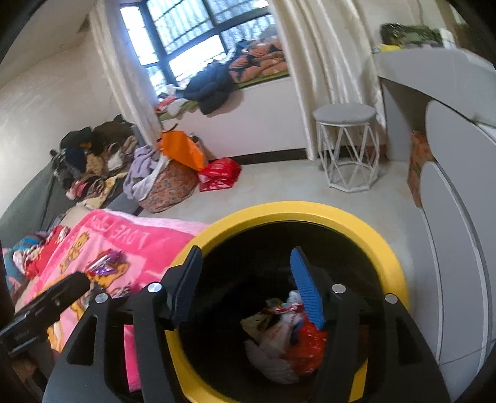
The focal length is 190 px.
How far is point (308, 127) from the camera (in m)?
0.984
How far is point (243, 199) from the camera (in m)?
1.283
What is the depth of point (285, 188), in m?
1.218
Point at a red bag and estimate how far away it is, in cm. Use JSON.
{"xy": [221, 174], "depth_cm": 148.0}
